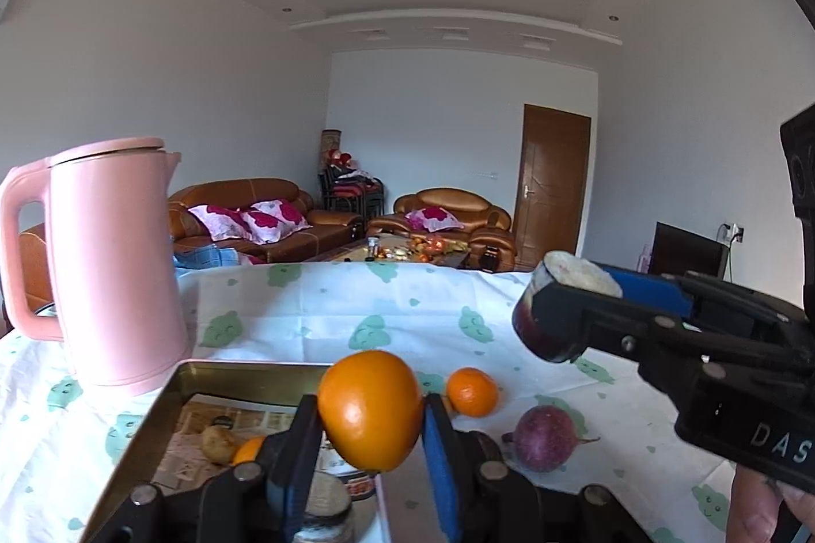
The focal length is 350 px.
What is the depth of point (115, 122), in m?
1.70
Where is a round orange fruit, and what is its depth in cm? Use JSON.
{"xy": [370, 398], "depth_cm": 10.1}
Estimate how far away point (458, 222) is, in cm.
351.3
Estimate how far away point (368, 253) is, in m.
2.09
